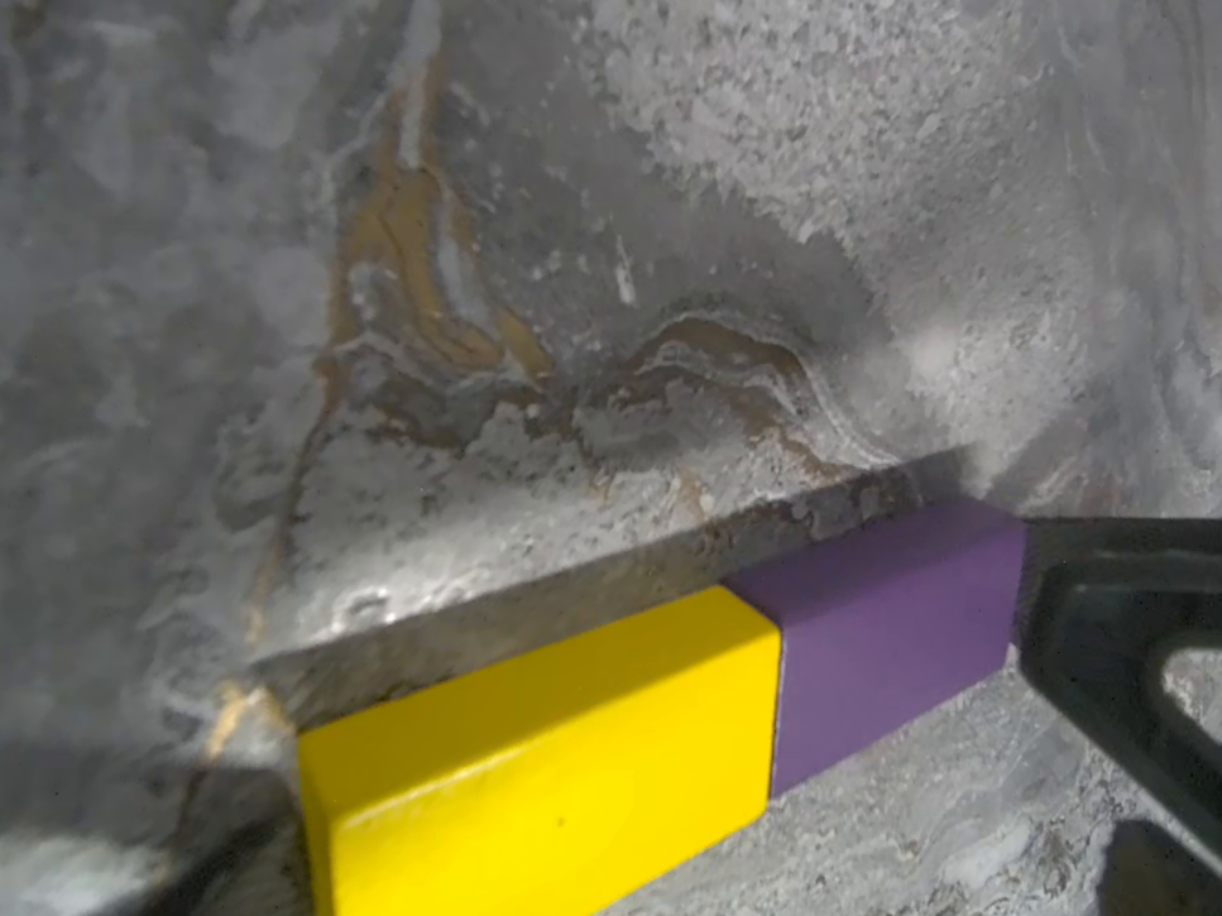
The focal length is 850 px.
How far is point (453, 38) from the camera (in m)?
0.087
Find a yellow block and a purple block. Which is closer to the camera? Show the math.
Yellow block: pixel (512, 795), depth ≈ 9.4 cm
Purple block: pixel (891, 605), depth ≈ 13.1 cm
Depths: 9.4 < 13.1
Closer: yellow block
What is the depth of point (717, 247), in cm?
11.4
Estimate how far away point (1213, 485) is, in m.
0.246
